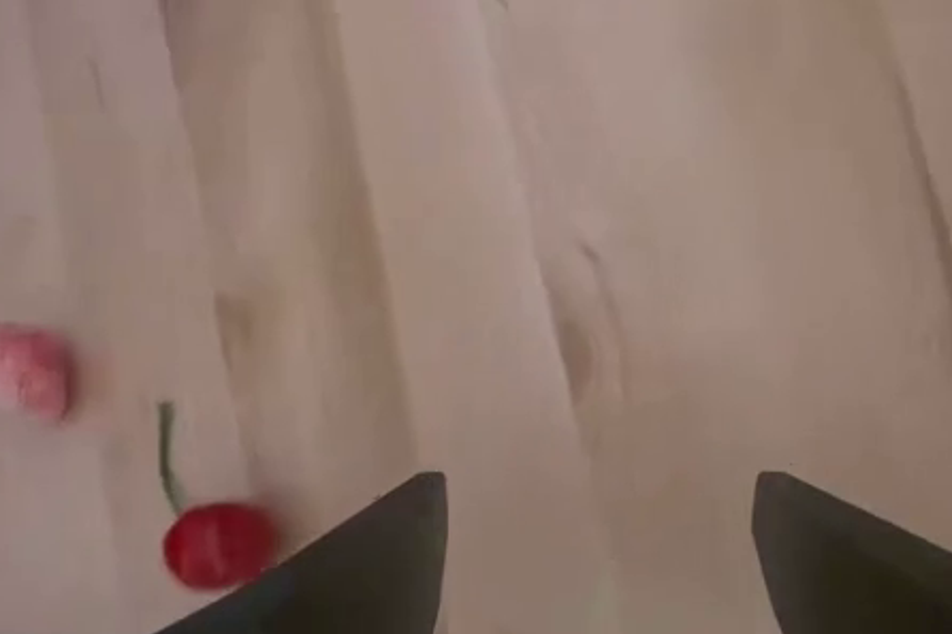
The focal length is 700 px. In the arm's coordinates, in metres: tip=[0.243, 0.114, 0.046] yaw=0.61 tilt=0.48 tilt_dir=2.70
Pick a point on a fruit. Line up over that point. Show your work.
Fruit: at (18, 372)
Spot straight below the gripper: (651, 466)
Gap right in the picture ≈ -0.171 m
Gap up in the picture ≈ 0.023 m
Picture right, in the arm's axes = (cos(yaw), sin(yaw)) = (cos(0.61), sin(0.61)) = (0.820, 0.573)
Picture up, in the arm's axes = (-sin(yaw), cos(yaw)) = (-0.573, 0.820)
Move = gap right × picture right + gap up × picture up = -0.171 × (0.820, 0.573) + 0.023 × (-0.573, 0.820) = (-0.153, -0.079) m
New position = tip + move = (0.243, 0.114) + (-0.153, -0.079) = (0.090, 0.035) m
Distance to move = √((-0.153)² + (-0.079)²) = 0.172 m
Lined up to begin with (within 0.02 m)? 0.172 ≥ 0.02, so no
